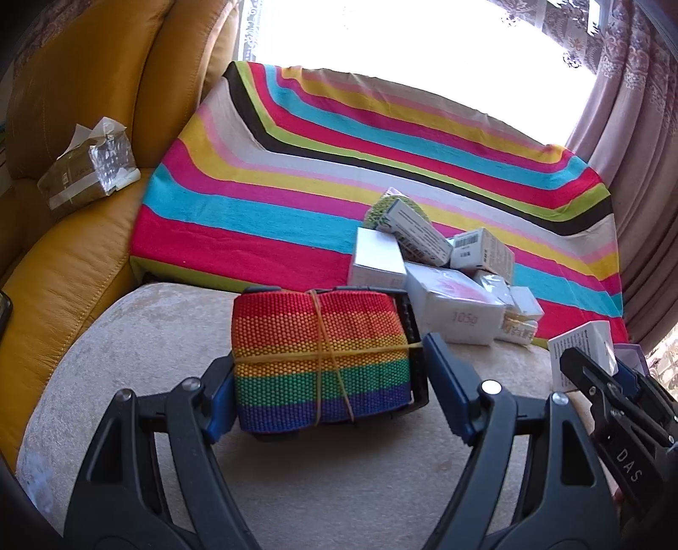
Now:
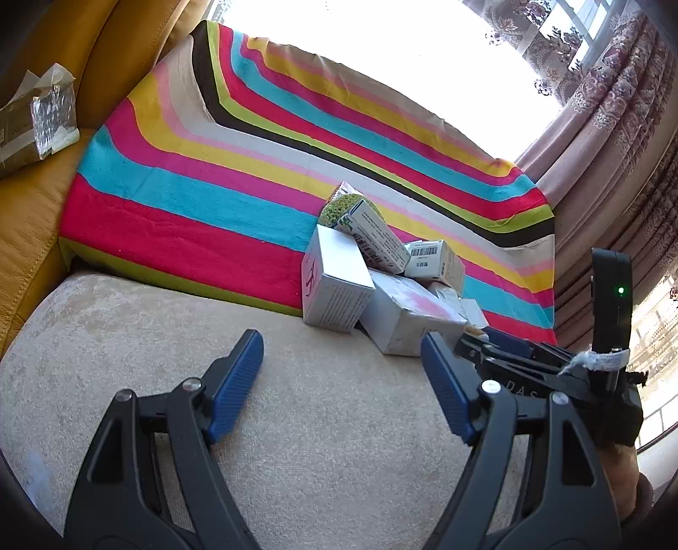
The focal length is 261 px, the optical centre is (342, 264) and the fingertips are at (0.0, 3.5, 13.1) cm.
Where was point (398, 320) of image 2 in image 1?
[425, 304]
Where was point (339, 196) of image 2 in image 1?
[381, 200]
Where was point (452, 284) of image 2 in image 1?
[499, 271]
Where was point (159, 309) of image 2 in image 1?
[212, 304]
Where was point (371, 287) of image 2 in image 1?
[403, 274]
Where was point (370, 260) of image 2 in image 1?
[414, 255]
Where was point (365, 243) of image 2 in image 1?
[406, 239]
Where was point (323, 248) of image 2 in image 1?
[359, 245]
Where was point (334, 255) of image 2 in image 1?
[369, 250]
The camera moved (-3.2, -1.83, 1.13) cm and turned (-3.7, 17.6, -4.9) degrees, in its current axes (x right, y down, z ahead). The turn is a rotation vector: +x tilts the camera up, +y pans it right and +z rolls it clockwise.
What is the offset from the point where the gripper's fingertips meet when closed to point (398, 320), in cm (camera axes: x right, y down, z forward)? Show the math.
Same point in image 1: (425, 304)
Lens distortion: small
With the camera's turn undone = (425, 304) rotated by (3.7, -17.6, 4.9) degrees = (339, 289)
Shift in x = 339 - 398 = -59 px
Pixels from centre = 339 - 342 = -3 px
Depth = (focal length · move right - pixels from centre · move ahead) / shift = (261 · (-3.2) - (-3) · 1.13) / (-59) = (-835.2 - (-3.39)) / (-59) = -831.81 / (-59) = 14.1 cm
Right of the camera ≈ 3.2 cm
Down from the camera ≈ 3.1 cm
Offset = (right, down, depth) - fingertips = (3.2, 3.1, 14.1) - (0.0, 3.5, 13.1) = (3.2, -0.4, 1.0) cm
Would closing now pinch that exact spot? maybe
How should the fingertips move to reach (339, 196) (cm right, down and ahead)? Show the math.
Same point in image 1: (381, 200)
Lens distortion: too large to triangulate
Depth ≈ 25.3 cm
Right of the camera ≈ -0.3 cm
Down from the camera ≈ -6.8 cm
Offset = (right, down, depth) - fingertips = (-0.3, -6.8, 25.3) - (0.0, 3.5, 13.1) = (-0.3, -10.3, 12.2) cm
Would closing now pinch that exact spot? no
